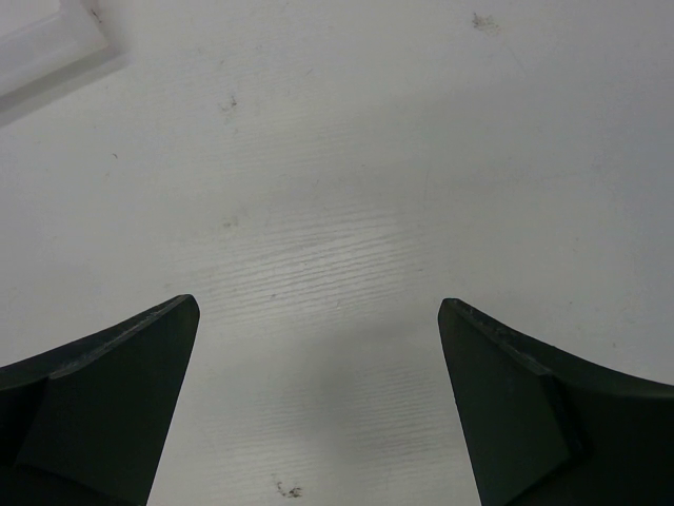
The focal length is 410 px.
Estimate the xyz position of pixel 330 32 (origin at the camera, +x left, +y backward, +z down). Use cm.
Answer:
(0.2, -30.5, -16.9)

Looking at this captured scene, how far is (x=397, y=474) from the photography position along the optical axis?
0.27m

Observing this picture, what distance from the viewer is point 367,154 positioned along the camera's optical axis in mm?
293

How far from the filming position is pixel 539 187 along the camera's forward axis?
0.933 feet

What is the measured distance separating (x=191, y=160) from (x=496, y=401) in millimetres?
267

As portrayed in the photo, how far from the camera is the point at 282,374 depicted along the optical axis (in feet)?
0.91

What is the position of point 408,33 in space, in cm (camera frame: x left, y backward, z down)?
(-5.6, -30.2, -16.7)

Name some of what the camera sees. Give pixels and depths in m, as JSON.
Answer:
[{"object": "tray", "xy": [42, 53], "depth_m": 0.281}]

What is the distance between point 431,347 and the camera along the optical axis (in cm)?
27.6

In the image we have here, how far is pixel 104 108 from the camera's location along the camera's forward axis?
12.05 inches

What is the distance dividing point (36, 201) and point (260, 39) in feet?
0.67

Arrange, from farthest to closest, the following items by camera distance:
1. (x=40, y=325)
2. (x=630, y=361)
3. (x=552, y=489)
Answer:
(x=40, y=325) → (x=630, y=361) → (x=552, y=489)

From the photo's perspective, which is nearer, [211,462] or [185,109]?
[211,462]

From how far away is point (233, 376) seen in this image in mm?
280

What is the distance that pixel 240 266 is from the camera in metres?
0.29

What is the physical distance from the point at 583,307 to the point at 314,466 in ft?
0.69

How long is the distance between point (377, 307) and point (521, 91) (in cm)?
18.6

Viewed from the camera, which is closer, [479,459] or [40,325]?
[479,459]
